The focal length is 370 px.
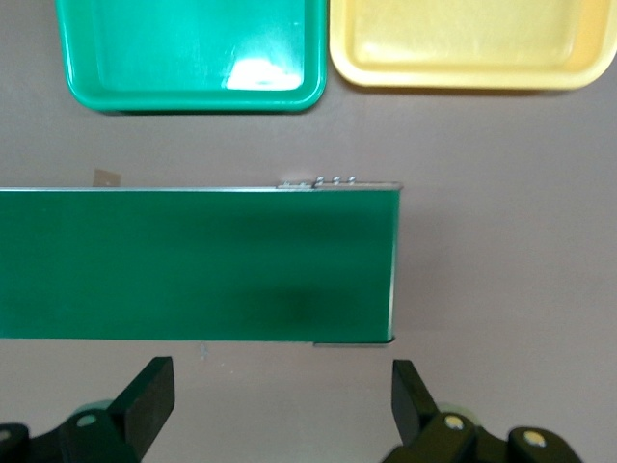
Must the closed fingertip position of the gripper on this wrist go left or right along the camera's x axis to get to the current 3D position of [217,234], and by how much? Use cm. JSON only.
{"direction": "left", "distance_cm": 7.5}

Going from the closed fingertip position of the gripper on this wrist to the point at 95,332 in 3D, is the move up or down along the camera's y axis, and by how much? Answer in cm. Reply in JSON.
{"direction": "down", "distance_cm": 3.8}

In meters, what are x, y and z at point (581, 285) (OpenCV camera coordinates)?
(0.307, 0.059, 0.418)

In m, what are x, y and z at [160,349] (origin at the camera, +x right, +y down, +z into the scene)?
(-0.181, 0.141, 0.447)

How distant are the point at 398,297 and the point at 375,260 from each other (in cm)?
9.9

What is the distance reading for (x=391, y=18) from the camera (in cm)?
36.2

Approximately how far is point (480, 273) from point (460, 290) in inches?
1.16

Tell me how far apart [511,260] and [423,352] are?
14.5 cm

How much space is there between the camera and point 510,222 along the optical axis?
1.328ft

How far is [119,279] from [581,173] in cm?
48.3

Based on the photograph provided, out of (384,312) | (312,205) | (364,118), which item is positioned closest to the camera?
(312,205)

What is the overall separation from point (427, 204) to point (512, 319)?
0.17 meters

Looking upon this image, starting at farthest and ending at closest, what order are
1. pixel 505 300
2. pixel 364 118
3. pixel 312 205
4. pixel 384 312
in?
1. pixel 505 300
2. pixel 364 118
3. pixel 384 312
4. pixel 312 205

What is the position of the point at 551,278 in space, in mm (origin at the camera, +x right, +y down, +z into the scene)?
(272, 51, 417)

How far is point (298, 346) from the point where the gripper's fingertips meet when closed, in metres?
0.29

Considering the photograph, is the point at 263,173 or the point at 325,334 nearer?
the point at 325,334

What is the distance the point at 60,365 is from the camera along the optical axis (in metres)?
0.45

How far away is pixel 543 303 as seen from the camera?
42.4 cm

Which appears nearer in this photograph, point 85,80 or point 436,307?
point 85,80

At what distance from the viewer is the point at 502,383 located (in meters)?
0.45

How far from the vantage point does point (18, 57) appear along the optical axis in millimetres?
379

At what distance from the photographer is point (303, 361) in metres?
0.45

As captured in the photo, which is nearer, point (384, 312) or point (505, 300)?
point (384, 312)

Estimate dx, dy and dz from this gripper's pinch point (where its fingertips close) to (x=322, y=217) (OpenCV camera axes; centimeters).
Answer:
(2.1, -7.4, 17.6)

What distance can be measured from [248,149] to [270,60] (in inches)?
3.61

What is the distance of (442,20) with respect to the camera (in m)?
0.36

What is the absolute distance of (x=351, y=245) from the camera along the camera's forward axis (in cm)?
34.6
